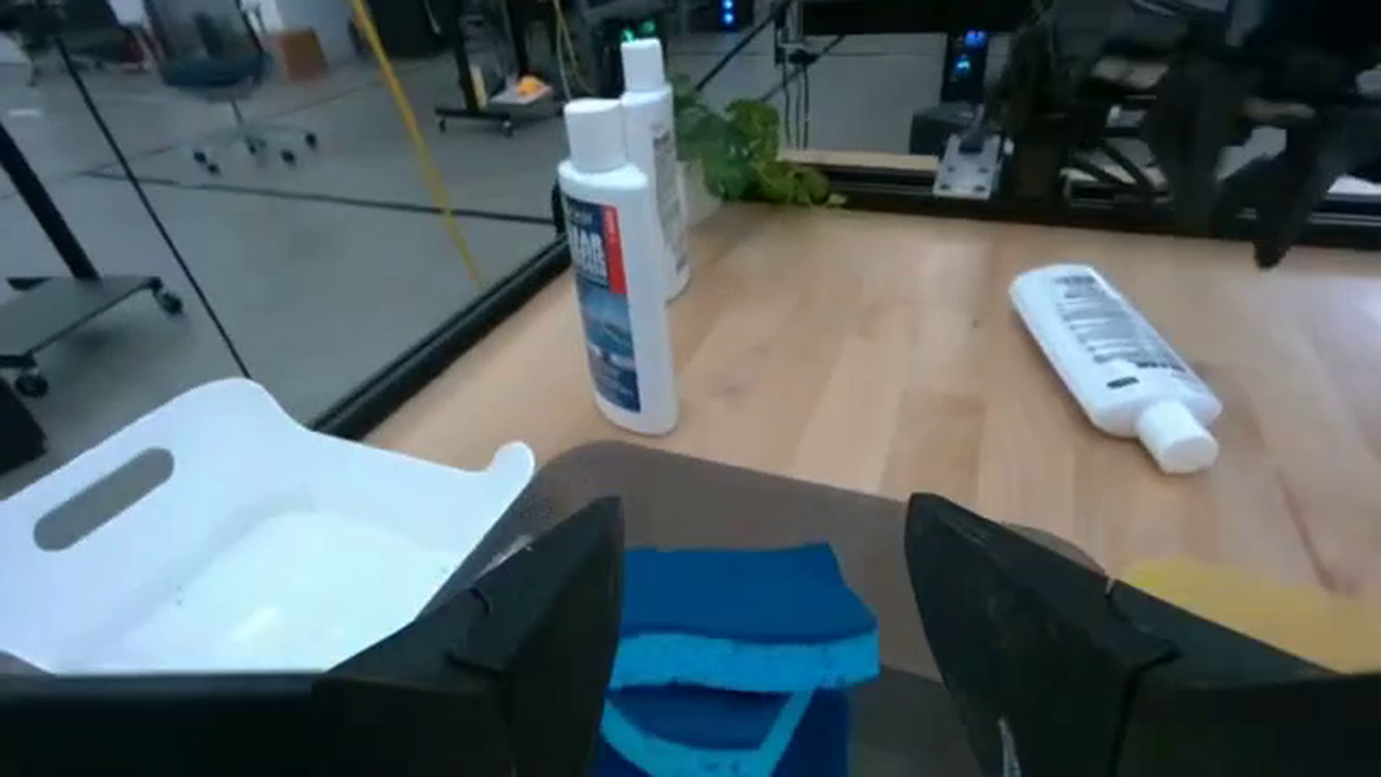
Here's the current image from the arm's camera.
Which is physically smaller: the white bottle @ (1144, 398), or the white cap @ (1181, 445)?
the white cap
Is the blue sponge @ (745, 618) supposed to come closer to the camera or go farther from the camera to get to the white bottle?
farther
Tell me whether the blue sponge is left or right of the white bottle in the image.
left
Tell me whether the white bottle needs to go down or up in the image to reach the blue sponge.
down
